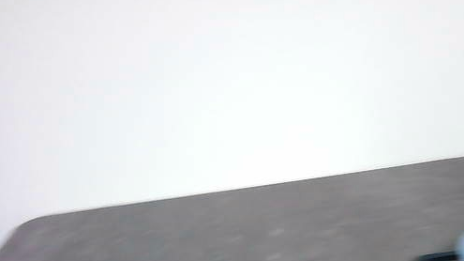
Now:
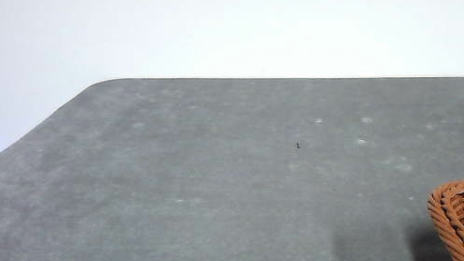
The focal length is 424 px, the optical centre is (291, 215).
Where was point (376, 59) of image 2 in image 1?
[277, 169]
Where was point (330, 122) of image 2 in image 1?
[245, 239]
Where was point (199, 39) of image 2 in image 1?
[116, 174]
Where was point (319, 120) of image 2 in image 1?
[236, 239]
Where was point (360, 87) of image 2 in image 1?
[267, 196]
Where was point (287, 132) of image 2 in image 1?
[209, 257]
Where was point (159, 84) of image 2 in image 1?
[81, 217]
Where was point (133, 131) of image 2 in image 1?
out of view
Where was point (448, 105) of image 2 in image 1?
[341, 206]
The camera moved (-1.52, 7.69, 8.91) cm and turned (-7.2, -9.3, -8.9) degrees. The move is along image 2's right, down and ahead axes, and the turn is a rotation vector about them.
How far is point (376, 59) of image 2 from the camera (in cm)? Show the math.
Match in image 1: (277, 169)
Lens distortion: small
With the camera's turn undone = (277, 169) rotated by (7.2, 9.3, 8.9) degrees = (358, 117)
Disparity in y = 117 - 59 = 58 px
Pixels from centre = 117 - 215 = -98 px
Depth = (focal length * move down - pixels from centre * move ahead) / disparity = (424 * 7.69 - (-98) * 8.91) / 58 = (3260.56 - (-873.18)) / 58 = 4133.74 / 58 = 71.3 cm
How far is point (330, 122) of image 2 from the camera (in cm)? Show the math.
Match in image 1: (245, 239)
Lens distortion: small
With the camera's turn undone = (245, 239) rotated by (7.2, 9.3, 8.9) degrees = (315, 184)
Disparity in y = 184 - 122 = 62 px
Pixels from centre = 184 - 215 = -31 px
Depth = (focal length * move down - pixels from centre * move ahead) / disparity = (424 * 7.69 - (-31) * 8.91) / 62 = (3260.56 - (-276.21)) / 62 = 3536.77 / 62 = 57.0 cm
